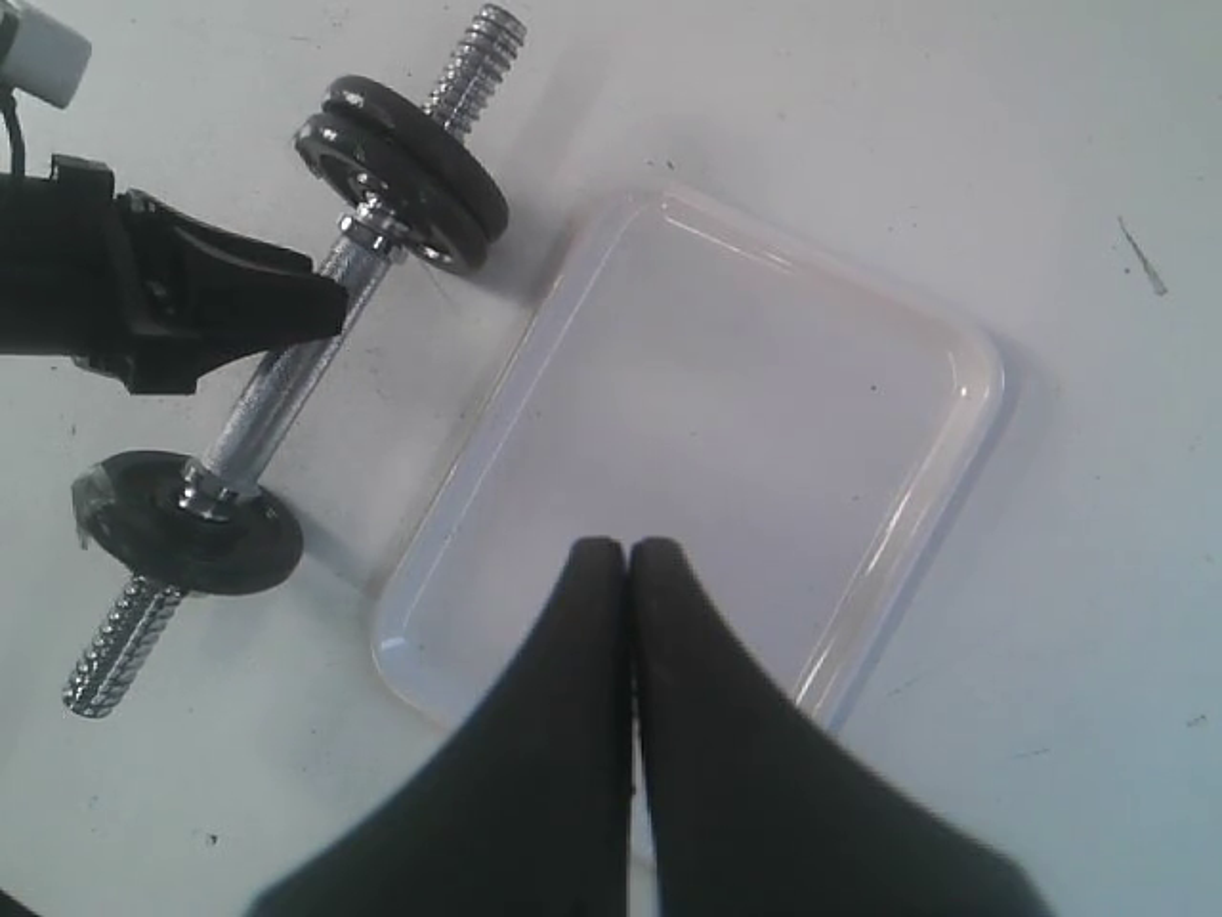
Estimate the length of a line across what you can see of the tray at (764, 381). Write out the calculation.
True span ~ 20.6 cm
Edge pixels: (488, 403), (884, 621)
Span in pixels = sqrt((884 - 488)**2 + (621 - 403)**2) = 452 px
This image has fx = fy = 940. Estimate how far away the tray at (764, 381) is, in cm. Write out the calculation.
Depth = focal length * true span / span in pixels = 940 * 20.6 / 452 = 42.8 cm
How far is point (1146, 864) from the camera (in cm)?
36.6
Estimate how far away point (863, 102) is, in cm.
45.3
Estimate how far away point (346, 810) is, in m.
0.430
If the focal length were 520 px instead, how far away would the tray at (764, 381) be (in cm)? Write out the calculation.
Depth = focal length * true span / span in pixels = 520 * 20.6 / 452 = 23.7 cm
